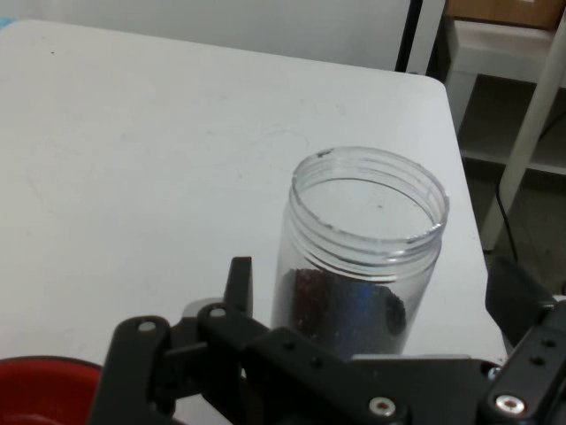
### Say the depth of the open jar near [363, 257]. Use millimeters. Answer in JSON.
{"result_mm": 186}

### Distance from the dish near [40, 389] to the point at [409, 295] (millimeters)? Answer in JSON.
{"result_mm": 188}

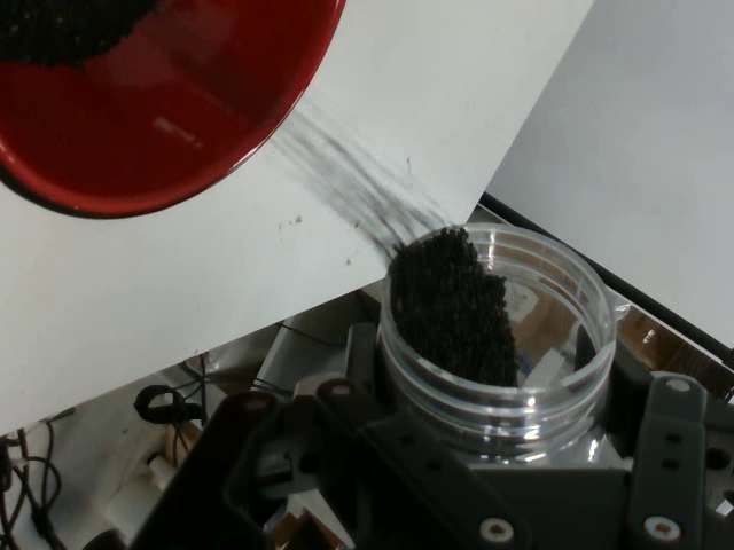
### Say the depth of the point at [213, 265]. Use millimeters. Answer in JSON.
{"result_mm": 433}

### Distance from the point at [87, 368] to the point at [64, 362] (millimeters)? Answer in JSON.
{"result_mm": 22}

